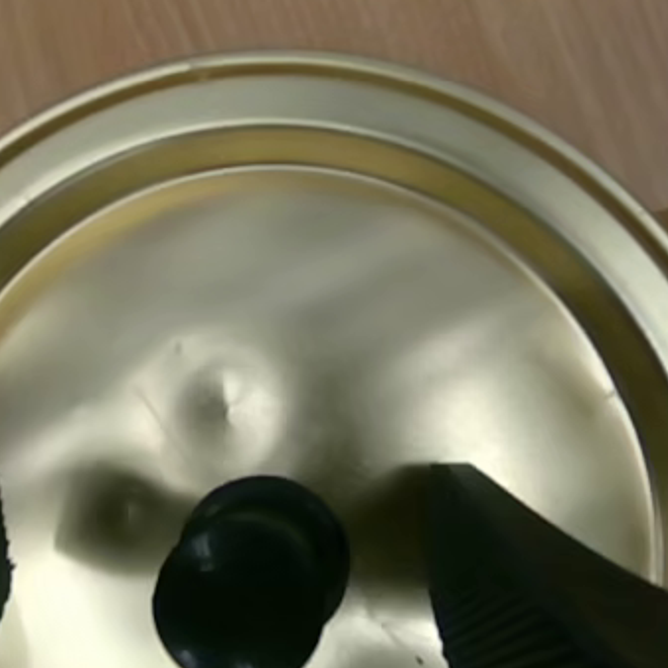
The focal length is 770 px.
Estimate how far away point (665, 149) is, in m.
0.202
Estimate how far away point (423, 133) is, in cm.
14.0
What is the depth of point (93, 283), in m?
0.148
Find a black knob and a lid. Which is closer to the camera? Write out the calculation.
Black knob: at (253, 578), depth ≈ 10.8 cm
Lid: at (319, 271), depth ≈ 14.9 cm
Depths: 10.8 < 14.9
Answer: black knob
